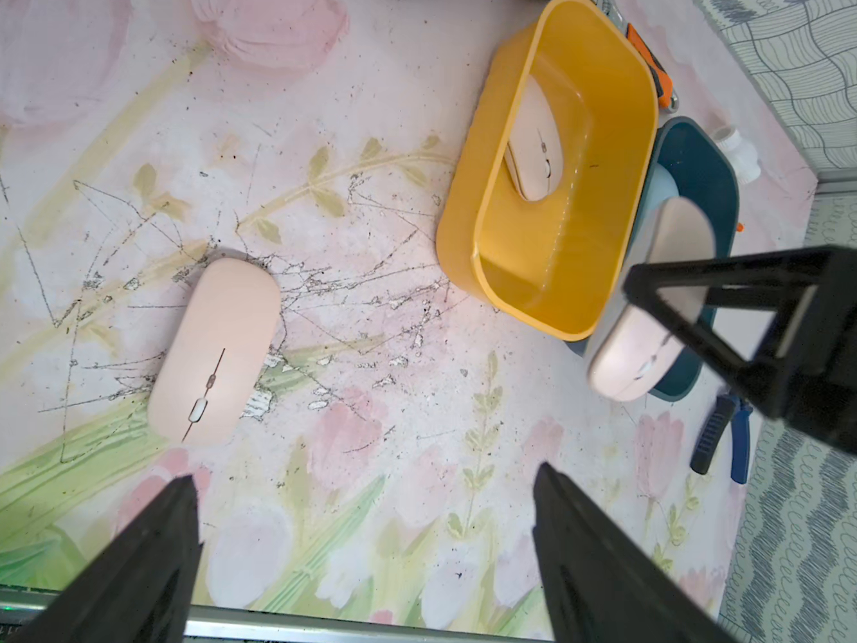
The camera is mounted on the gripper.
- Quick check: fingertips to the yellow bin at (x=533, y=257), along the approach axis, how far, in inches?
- approx. 12.0 inches
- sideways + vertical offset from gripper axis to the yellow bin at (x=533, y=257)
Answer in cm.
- right 15.7 centimeters; down 9.8 centimeters
